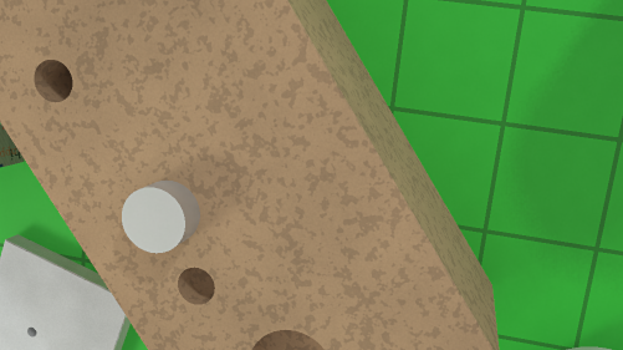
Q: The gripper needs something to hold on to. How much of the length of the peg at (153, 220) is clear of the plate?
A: 1.1 cm
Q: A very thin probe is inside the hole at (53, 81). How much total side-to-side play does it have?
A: 1.4 cm
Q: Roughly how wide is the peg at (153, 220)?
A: 2.2 cm
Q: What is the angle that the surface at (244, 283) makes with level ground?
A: 0°
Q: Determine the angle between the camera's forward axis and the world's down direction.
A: 18°
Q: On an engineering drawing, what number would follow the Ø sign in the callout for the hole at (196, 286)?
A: 1.4 cm
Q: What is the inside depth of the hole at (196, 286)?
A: 1.0 cm
